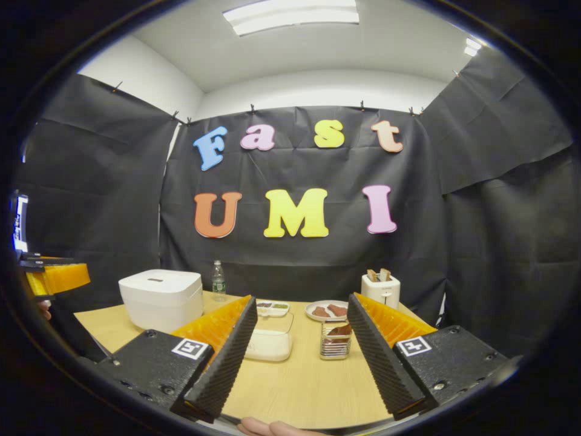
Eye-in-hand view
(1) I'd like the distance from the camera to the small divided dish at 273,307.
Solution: 74.0 cm
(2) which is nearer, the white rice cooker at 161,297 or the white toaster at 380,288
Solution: The white rice cooker
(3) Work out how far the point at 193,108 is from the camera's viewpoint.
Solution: 184.9 cm
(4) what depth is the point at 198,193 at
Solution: 114.9 cm
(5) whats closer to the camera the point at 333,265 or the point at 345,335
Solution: The point at 345,335
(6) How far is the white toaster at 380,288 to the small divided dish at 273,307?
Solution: 43.7 cm
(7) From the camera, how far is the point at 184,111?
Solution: 173.1 cm
